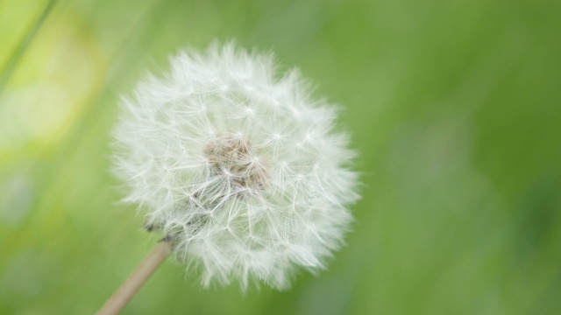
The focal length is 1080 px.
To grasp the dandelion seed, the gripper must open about 1.7in.
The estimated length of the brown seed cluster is 0.5in.
